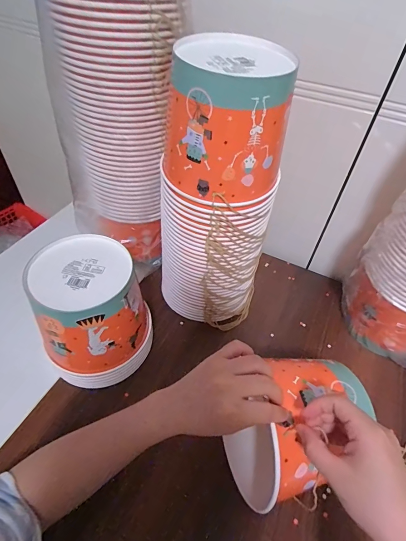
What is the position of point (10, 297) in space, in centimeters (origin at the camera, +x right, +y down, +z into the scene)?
(-39.7, 5.5, 65.4)

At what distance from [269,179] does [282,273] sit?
31.4 cm

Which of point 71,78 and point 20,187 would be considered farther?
point 20,187

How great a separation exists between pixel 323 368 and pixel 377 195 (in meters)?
0.305

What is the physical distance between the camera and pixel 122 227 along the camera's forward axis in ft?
1.750

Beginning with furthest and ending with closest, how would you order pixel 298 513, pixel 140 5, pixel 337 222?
pixel 337 222 → pixel 298 513 → pixel 140 5

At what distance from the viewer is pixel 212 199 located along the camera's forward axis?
37.3cm

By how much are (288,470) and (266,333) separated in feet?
0.876

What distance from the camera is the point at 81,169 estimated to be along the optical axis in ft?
1.624

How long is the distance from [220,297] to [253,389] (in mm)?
233

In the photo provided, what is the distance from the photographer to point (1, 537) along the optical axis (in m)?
0.281

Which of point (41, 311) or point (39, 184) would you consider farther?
point (39, 184)

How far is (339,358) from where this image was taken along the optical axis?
1.768 feet

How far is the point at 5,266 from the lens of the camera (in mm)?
619

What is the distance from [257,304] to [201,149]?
33.6cm

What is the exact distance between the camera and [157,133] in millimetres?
448

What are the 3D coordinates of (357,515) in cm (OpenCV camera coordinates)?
(11.7, 18.5, 23.9)

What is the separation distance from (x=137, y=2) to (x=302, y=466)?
51.6cm

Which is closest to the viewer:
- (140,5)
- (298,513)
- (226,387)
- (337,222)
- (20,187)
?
(226,387)

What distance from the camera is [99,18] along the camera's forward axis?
35.0cm

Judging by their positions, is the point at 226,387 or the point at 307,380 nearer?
the point at 226,387

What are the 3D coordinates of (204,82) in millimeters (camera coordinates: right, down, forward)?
(1, -179, 302)

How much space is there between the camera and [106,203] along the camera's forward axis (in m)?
0.502
